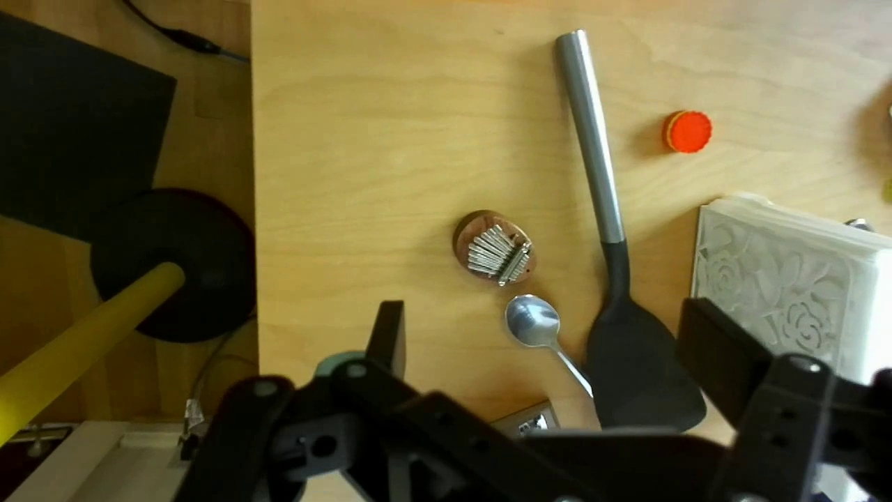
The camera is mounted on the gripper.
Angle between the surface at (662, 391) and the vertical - 87°
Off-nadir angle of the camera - 18°
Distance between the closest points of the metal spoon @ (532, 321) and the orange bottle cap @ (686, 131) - 155mm
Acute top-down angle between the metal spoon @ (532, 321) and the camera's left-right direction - 49°
